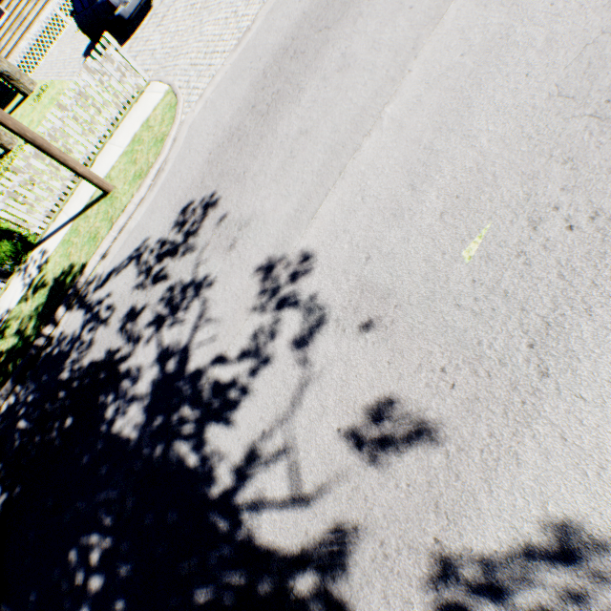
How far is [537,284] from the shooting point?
106 inches

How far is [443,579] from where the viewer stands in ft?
7.58

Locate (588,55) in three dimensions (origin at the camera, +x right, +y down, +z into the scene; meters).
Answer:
(2.94, -2.59, 3.17)

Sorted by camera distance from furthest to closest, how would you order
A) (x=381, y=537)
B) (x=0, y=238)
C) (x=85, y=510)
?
(x=0, y=238)
(x=85, y=510)
(x=381, y=537)

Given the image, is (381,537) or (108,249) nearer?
(381,537)

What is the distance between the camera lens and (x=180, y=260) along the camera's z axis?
17.0 ft

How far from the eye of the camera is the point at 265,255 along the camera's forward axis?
4301 mm

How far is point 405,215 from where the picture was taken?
3.51 metres

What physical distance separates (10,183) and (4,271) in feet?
7.59

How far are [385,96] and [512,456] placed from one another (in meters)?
4.55

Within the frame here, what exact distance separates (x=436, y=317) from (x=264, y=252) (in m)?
2.45

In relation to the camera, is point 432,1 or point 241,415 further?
point 432,1

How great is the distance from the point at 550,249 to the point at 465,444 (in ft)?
6.15

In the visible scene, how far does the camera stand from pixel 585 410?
227 centimetres

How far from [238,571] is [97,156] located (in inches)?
392

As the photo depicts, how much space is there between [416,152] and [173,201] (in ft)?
14.8

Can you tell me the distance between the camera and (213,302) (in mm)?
4465

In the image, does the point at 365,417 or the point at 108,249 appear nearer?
the point at 365,417

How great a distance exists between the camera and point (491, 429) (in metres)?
2.49

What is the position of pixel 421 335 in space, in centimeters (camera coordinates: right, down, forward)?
(113, 29, 298)

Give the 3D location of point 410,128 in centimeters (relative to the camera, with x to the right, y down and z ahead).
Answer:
(133, -226, 390)

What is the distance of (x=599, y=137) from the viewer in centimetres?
286

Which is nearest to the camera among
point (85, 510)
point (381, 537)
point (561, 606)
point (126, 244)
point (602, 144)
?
point (561, 606)
